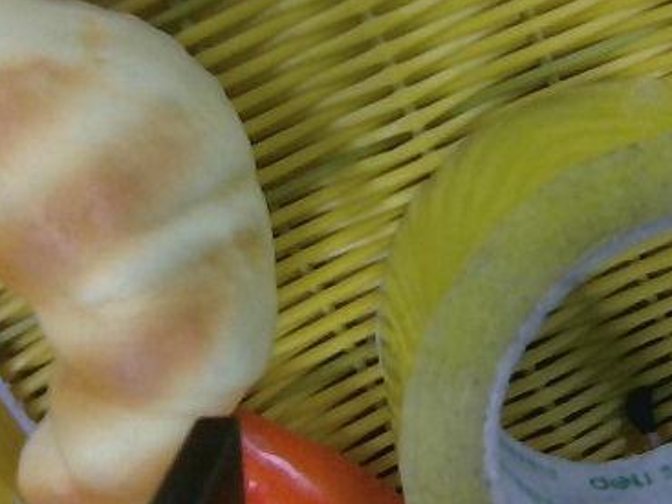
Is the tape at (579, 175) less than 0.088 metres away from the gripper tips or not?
Yes.

